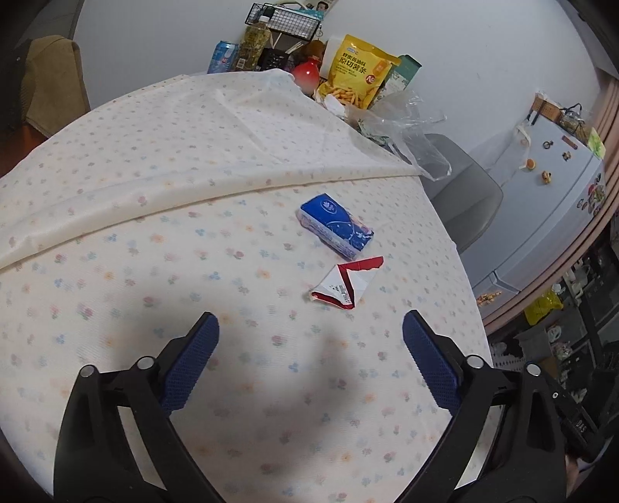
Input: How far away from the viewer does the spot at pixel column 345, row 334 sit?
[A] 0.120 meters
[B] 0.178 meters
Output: [B]
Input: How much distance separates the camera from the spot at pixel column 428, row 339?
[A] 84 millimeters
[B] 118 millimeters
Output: [A]
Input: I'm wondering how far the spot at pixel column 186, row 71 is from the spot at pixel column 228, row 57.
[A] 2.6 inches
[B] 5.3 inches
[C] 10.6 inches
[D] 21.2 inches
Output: [D]
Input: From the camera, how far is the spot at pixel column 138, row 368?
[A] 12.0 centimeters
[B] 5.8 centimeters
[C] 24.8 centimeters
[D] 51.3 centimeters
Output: [B]
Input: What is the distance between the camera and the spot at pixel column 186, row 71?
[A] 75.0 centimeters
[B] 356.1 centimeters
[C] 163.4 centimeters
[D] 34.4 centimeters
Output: [A]
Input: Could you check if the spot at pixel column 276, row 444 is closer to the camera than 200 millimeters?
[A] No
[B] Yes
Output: [B]
